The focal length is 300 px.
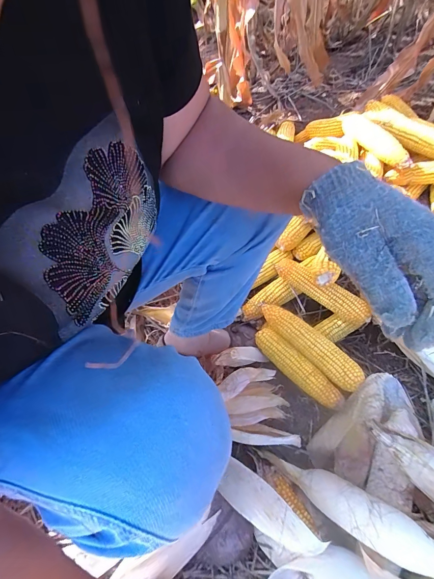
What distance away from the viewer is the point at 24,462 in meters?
0.176

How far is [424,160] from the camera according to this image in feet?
2.500

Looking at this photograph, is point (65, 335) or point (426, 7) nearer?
point (65, 335)

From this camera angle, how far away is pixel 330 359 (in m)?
0.587

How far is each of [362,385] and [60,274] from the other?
21.85 inches

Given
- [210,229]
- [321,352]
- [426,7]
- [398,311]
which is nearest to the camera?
[398,311]

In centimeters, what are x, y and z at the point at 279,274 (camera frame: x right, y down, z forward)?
(14.1, -3.4, 67.3)

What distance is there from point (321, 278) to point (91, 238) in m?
0.473

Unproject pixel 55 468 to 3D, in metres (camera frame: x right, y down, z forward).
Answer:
(-0.088, 0.098, 0.164)

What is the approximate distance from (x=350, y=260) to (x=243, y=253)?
20.7cm

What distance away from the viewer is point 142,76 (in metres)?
0.212

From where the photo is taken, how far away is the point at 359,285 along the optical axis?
22.3 cm

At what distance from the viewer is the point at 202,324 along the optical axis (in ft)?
1.917

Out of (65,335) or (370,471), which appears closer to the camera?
(65,335)

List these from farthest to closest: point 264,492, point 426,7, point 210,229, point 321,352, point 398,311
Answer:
point 426,7, point 321,352, point 264,492, point 210,229, point 398,311

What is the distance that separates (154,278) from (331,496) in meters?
0.418

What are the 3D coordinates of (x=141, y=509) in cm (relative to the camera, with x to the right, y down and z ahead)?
(-4.1, 11.9, 16.3)

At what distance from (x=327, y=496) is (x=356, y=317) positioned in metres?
0.328

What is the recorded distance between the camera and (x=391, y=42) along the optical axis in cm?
126.6

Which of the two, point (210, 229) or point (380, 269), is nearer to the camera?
point (380, 269)

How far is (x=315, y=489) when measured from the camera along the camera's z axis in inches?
18.63

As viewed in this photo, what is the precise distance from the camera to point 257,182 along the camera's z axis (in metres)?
0.302

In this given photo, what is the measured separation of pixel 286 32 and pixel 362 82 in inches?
14.15
